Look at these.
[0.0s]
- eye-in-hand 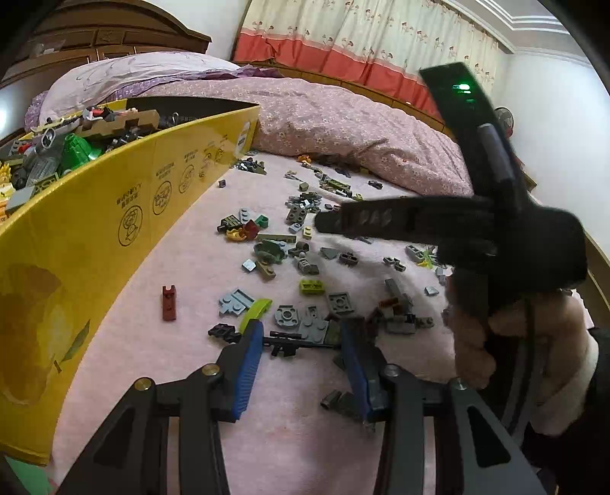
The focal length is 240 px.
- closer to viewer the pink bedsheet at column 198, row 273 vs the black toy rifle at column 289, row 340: The black toy rifle.
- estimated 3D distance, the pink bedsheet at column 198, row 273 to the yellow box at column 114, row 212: 70 millimetres.
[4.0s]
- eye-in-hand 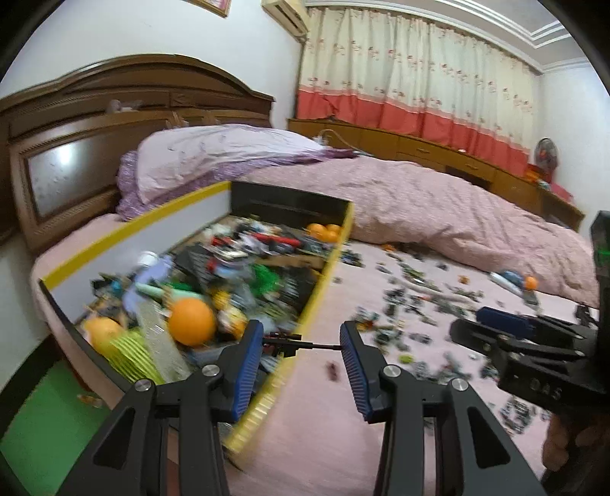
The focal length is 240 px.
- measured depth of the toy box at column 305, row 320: 181 millimetres.
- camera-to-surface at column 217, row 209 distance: 538 millimetres.
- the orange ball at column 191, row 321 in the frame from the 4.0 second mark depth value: 160 millimetres.
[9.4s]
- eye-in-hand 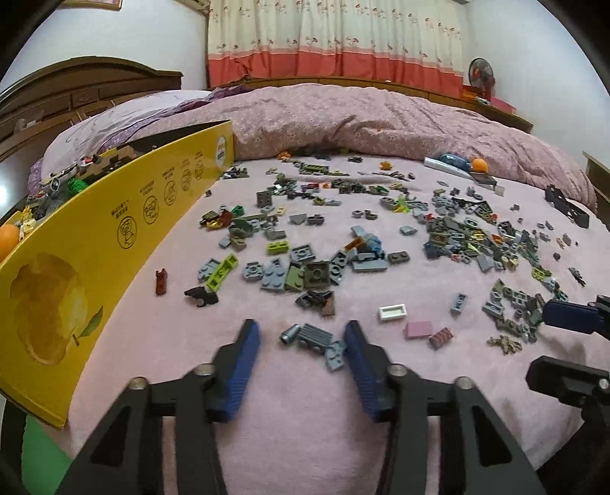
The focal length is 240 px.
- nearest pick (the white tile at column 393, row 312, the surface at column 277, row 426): The surface at column 277, row 426.
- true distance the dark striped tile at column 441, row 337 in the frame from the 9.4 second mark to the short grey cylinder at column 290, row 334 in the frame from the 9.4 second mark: 85 millimetres.
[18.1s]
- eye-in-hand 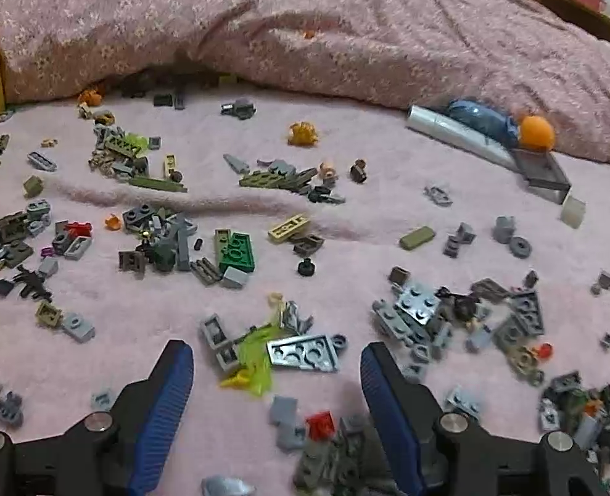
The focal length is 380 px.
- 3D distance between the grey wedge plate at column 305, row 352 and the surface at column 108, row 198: 138 millimetres.
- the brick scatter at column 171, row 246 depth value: 164 millimetres.
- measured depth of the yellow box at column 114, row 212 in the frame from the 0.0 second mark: 93 millimetres.
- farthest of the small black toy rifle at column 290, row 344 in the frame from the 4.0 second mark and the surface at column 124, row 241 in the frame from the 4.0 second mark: The surface at column 124, row 241 in the frame from the 4.0 second mark.
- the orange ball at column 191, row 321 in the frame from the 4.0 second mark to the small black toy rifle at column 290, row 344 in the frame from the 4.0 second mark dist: 88 millimetres.
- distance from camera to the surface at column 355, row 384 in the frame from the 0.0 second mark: 80 millimetres.
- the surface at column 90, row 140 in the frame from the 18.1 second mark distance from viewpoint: 237 millimetres.
